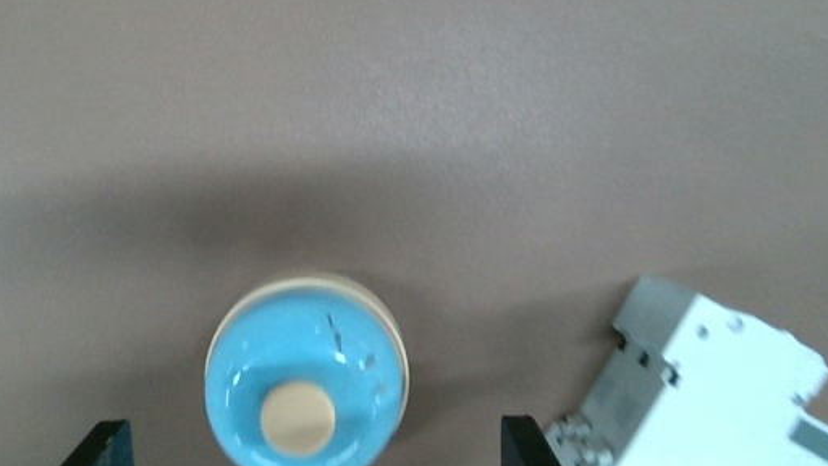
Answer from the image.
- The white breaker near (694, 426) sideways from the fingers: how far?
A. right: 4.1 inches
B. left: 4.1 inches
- A
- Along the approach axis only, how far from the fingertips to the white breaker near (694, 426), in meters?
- 0.007 meters
